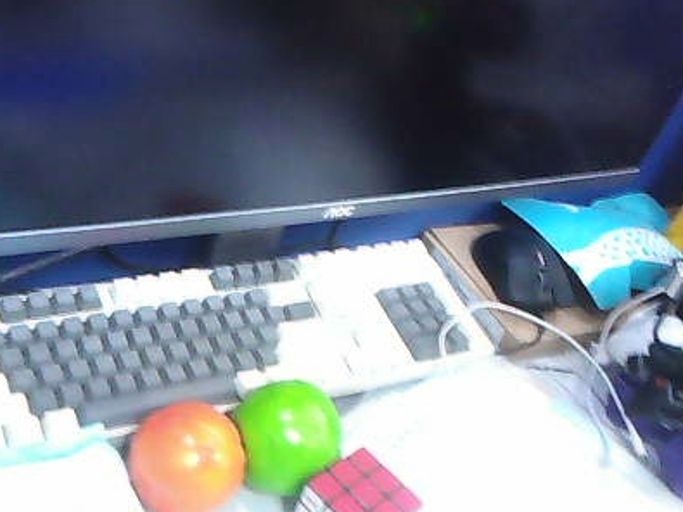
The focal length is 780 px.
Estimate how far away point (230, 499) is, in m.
0.552
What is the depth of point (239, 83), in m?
0.435
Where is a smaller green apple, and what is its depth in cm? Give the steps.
Pixel: (286, 419)
Edges: (279, 382), (301, 487)
Size in pixels = √((301 - 279)² + (487 - 382)²) = 107 px
Physical size ≈ 7.0 cm
Depth = focal length × physical size / size in pixels = 780 × 7.0 / 107 = 51.0 cm
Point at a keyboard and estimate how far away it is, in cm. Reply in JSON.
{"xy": [348, 320], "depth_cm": 66.0}
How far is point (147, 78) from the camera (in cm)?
40.8
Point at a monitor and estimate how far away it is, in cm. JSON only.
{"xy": [83, 47], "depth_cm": 38.0}
